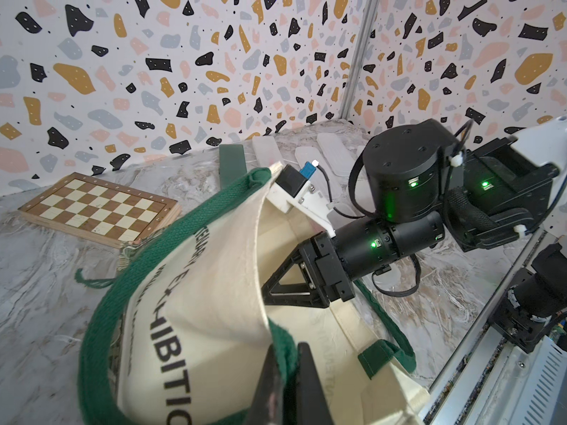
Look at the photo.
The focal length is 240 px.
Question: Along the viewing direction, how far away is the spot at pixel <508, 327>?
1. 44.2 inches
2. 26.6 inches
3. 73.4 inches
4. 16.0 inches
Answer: 4

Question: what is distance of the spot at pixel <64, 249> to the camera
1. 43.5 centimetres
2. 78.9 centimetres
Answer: 1

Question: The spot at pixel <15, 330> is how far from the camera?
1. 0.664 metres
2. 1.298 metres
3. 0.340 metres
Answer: 3

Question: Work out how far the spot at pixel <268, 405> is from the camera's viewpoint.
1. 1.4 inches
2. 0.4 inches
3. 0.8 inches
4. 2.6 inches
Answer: 4

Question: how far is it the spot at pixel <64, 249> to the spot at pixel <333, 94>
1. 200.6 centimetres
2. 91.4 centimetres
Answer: 2

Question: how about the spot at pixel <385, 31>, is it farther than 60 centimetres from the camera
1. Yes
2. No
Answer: 1

